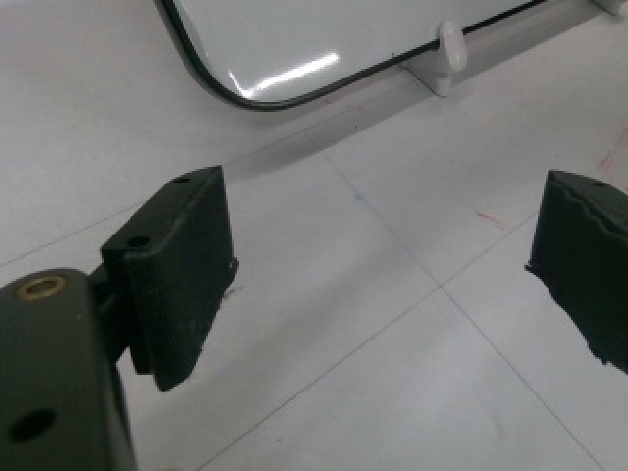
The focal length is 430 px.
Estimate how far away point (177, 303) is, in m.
0.078
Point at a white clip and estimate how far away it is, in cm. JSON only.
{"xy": [438, 63], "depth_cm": 20.4}
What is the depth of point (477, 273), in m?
0.169
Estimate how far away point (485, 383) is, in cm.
14.7
